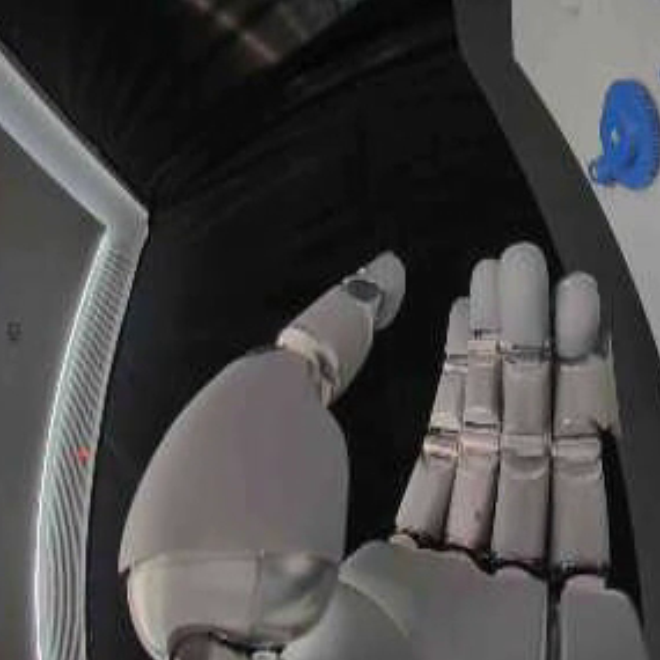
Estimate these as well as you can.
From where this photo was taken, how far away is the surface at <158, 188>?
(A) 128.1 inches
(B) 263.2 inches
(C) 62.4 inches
C
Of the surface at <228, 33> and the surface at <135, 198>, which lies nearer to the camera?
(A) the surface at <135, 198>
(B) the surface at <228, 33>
B
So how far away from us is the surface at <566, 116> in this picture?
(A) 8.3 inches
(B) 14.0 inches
A
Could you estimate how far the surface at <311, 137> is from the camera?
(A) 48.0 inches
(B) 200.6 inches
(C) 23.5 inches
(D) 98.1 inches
A
